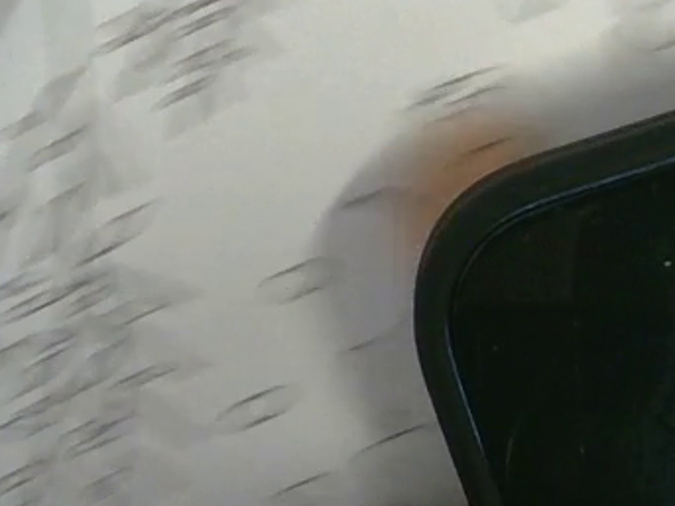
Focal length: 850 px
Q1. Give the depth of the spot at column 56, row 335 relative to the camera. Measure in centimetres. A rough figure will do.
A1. 10 cm

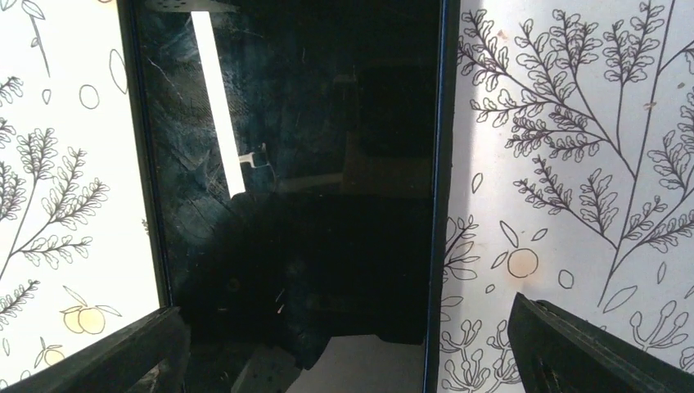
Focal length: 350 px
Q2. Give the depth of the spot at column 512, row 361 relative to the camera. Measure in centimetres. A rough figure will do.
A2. 11 cm

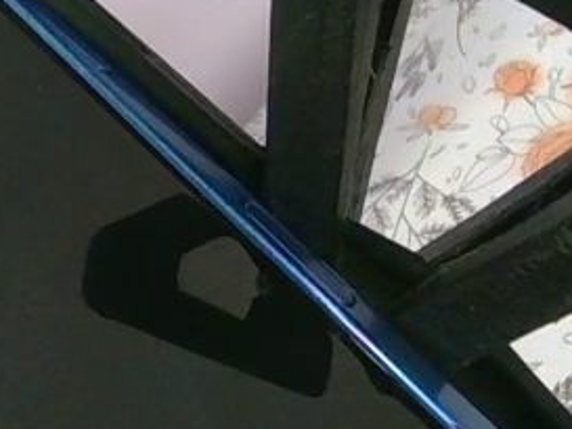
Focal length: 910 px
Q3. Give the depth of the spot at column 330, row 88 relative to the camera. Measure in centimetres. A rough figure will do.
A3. 10 cm

